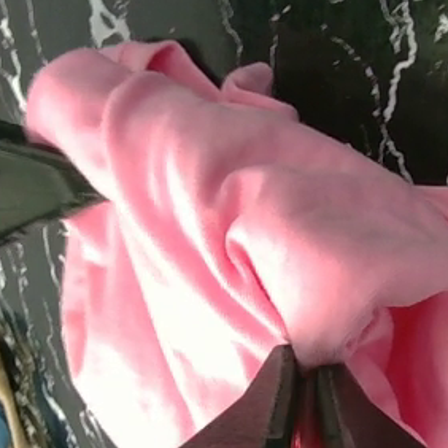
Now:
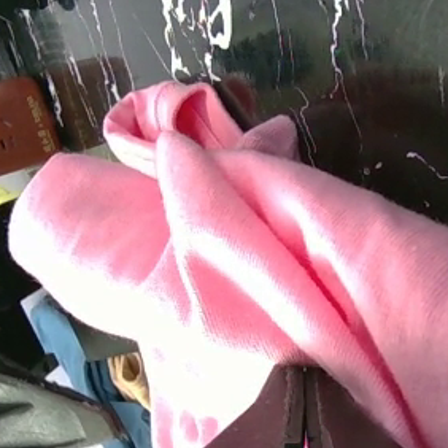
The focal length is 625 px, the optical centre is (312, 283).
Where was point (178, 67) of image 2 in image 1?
out of view
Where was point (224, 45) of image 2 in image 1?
out of view
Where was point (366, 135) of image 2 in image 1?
out of view
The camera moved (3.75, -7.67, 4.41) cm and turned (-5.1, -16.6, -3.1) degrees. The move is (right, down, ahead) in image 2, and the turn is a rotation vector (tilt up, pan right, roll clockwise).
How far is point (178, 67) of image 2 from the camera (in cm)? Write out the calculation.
In image 1: out of view, so can't triangulate
Depth ≈ 21.3 cm
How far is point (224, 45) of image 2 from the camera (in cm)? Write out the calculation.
In image 1: out of view, so can't triangulate
Depth ≈ 17.7 cm
